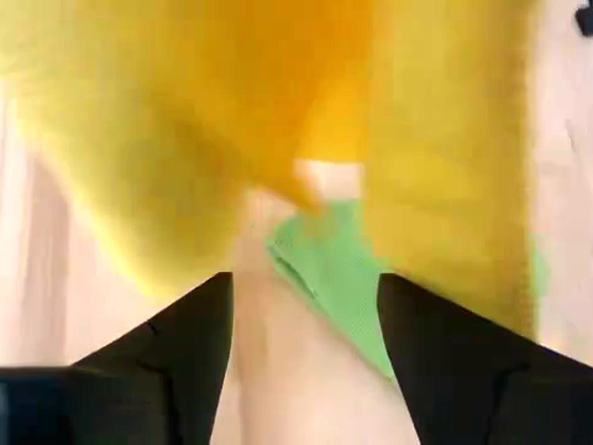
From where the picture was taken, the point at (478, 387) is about seven centimetres away.
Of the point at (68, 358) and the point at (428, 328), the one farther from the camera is the point at (68, 358).
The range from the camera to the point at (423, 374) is eight centimetres.
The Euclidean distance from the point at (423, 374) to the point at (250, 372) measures twenty centimetres.
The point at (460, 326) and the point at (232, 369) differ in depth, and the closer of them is the point at (460, 326).
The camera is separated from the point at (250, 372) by twenty-six centimetres.
